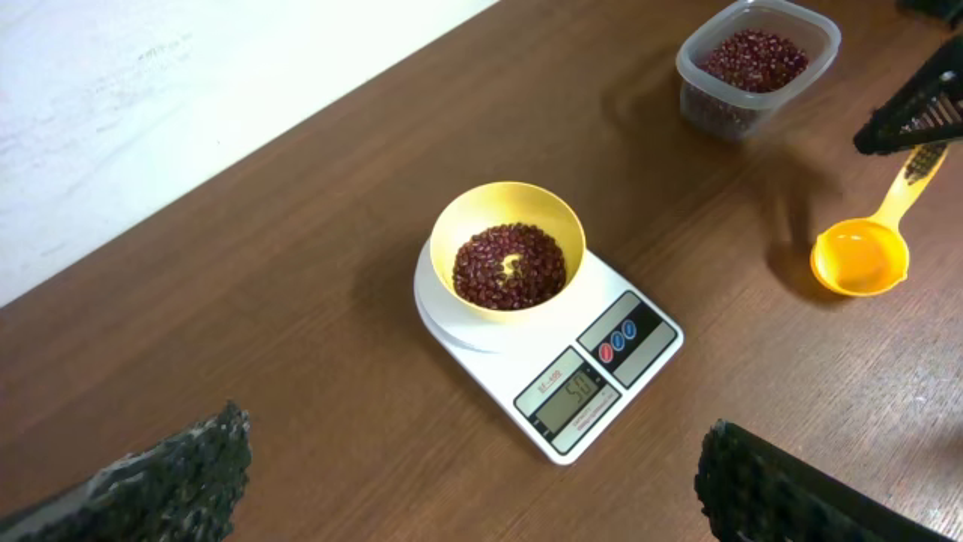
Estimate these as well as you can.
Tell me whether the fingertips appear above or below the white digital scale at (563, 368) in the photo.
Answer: Below
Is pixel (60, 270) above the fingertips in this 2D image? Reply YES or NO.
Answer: YES
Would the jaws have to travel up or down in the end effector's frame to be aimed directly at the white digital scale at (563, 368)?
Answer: Down
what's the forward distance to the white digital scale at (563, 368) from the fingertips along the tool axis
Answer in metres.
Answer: 0.246 metres
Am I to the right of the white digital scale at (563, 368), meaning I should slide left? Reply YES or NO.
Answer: NO
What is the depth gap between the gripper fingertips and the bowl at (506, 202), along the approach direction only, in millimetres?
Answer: 330 millimetres
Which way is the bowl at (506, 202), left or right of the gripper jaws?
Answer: Right
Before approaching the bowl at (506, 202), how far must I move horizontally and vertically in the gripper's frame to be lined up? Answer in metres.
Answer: Right: 0.020 metres and down: 0.058 metres
